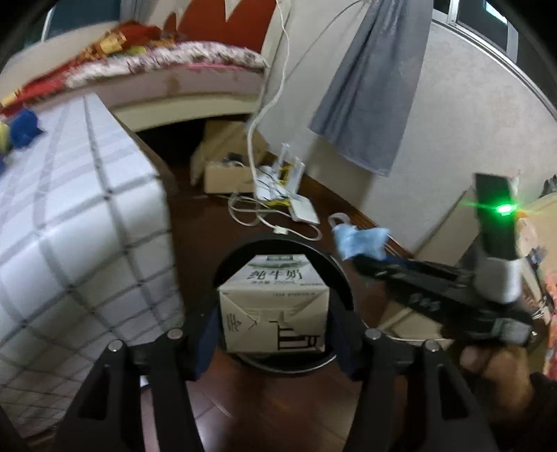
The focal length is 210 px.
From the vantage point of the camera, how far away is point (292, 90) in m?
0.758

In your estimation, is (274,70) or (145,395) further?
(274,70)

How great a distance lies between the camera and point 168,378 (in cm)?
4.9

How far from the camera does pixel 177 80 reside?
1.650ft

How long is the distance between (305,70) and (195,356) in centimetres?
96.7

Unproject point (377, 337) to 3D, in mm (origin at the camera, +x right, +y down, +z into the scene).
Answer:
(42, 39, 69)

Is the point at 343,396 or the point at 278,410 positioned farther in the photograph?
the point at 343,396

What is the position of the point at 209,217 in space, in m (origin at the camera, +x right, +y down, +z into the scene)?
(-0.217, -0.070, 0.712)

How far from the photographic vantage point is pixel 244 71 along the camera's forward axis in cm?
65.5

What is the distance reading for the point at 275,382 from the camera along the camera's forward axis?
0.404 meters

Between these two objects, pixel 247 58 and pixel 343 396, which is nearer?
pixel 343 396

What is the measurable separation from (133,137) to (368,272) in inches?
9.02

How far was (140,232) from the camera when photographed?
109mm

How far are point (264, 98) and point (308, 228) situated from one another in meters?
0.656

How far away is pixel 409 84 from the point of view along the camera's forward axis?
363mm

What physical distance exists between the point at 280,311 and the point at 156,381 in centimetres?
6.0

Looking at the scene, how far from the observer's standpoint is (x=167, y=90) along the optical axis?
50.9 cm

